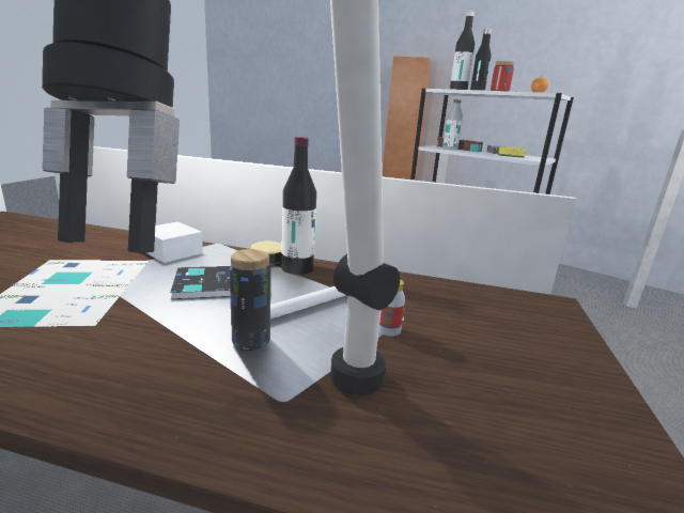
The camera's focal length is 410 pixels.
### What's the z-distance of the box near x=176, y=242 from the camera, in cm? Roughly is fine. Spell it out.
Ninety-six centimetres.

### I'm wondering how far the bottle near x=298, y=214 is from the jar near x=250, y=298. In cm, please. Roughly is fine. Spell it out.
Thirty-three centimetres.

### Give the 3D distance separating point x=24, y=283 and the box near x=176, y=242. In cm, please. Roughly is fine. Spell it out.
Thirty centimetres.

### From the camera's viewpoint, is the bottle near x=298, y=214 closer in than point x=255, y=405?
No.

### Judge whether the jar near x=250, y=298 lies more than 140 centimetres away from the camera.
No.

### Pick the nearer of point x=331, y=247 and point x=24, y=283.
Point x=24, y=283.

